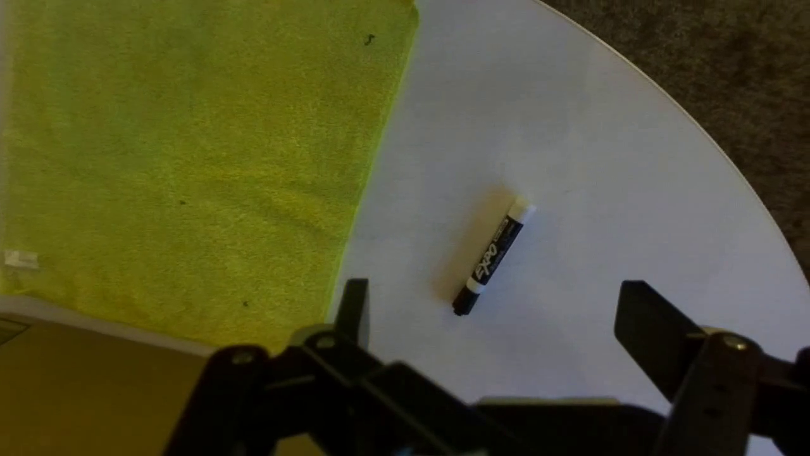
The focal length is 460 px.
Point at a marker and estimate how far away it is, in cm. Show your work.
Position in the image: (495, 254)
Opposite edges: (457, 315), (525, 200)
Span in pixels = √((525 − 457)² + (315 − 200)²) = 134 px
Physical span ≈ 12.6 cm
Distance = focal length × physical span ÷ span in pixels = 460 × 12.6 ÷ 134 = 43.3 cm
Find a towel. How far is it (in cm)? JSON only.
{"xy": [209, 164], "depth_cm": 41.2}
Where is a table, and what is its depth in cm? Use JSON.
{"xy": [588, 145], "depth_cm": 38.7}
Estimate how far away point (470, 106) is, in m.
0.383
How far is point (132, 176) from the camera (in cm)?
41.9
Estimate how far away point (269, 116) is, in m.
0.396
